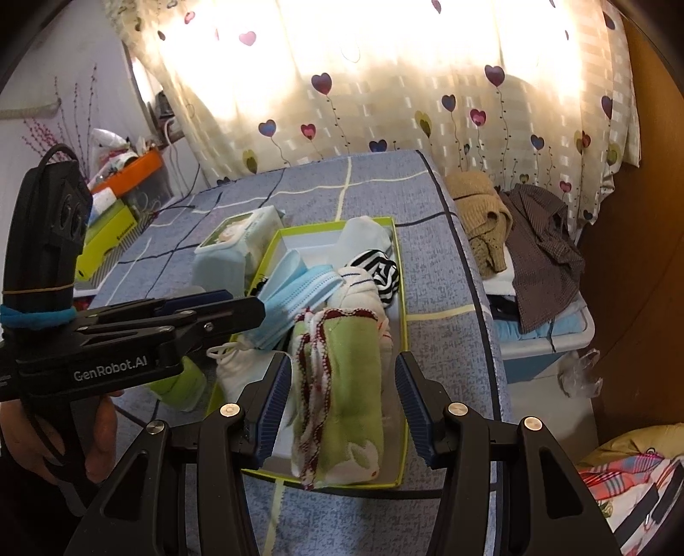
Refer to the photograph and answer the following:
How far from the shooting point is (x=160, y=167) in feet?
2.319

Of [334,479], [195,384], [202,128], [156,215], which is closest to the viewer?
[334,479]

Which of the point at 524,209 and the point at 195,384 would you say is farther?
the point at 524,209

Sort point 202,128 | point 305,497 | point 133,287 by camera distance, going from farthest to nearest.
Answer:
point 202,128, point 133,287, point 305,497

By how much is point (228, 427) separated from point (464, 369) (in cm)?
18.6

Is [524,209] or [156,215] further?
[156,215]

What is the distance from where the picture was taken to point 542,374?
741 mm

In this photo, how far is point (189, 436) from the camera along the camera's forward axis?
6.5cm

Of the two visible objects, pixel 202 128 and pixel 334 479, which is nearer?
pixel 334 479

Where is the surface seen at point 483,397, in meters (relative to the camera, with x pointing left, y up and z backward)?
(-0.110, -0.083, -0.170)

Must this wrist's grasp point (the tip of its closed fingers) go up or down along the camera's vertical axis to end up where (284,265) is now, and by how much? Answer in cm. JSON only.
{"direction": "up", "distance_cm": 5.8}

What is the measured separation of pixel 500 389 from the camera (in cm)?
17.1

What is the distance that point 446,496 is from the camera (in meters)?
0.046

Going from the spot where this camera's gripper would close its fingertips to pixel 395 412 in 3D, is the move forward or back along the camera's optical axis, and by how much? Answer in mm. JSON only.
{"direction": "forward", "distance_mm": 52}

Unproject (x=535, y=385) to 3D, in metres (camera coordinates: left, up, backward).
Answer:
(-0.715, -0.349, -0.724)

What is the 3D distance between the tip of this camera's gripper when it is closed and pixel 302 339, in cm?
3.4

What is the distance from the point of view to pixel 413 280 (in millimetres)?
278

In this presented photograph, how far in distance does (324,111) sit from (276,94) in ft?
0.450

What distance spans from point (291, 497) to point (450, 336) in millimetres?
189

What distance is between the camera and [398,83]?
0.486 m

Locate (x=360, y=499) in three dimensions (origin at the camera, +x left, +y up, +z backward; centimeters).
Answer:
(-1.4, -14.7, -14.2)

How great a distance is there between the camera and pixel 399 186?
42.0 centimetres

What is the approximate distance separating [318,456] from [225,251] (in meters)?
0.228

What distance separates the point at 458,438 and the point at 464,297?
19.3cm

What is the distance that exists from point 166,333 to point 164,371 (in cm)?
1.5

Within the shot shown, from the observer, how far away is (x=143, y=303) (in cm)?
14.6

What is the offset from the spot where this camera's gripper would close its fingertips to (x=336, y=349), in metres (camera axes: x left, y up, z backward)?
(0.004, 0.003, -0.021)
